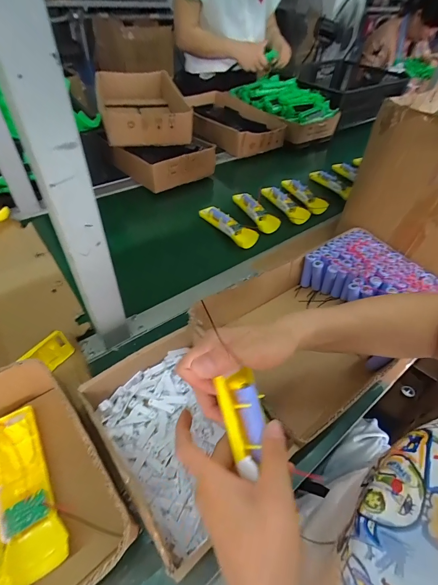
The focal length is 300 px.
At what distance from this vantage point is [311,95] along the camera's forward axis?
2.952ft

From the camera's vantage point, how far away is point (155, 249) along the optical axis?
2.427ft

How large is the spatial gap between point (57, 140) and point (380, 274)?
49.9cm

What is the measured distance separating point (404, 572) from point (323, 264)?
41.3cm

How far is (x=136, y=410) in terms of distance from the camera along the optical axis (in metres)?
0.40

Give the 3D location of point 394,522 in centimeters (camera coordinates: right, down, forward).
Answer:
(12.0, 15.7, 20.7)

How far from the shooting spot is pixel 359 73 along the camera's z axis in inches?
47.44

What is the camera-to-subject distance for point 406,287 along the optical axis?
50.2cm

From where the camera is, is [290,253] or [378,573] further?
[290,253]

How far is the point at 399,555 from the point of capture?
7.42 inches

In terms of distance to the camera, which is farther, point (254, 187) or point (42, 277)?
point (254, 187)

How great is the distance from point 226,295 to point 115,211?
1.291 feet

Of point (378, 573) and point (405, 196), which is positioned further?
point (405, 196)

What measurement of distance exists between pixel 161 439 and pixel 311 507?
0.22m

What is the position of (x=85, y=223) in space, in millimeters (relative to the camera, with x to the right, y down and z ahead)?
(-138, -72, 314)

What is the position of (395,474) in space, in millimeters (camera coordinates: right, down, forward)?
(134, 138, 229)

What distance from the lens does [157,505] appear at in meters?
0.33

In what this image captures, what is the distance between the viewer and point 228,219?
2.209 feet

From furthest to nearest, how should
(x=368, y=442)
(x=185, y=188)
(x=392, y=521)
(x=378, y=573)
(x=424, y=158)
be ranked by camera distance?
(x=185, y=188) → (x=368, y=442) → (x=424, y=158) → (x=392, y=521) → (x=378, y=573)

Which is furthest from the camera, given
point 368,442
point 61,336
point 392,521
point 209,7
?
point 209,7

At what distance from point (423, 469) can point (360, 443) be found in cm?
36.8

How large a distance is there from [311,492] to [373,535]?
0.845 feet

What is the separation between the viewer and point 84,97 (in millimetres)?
1993
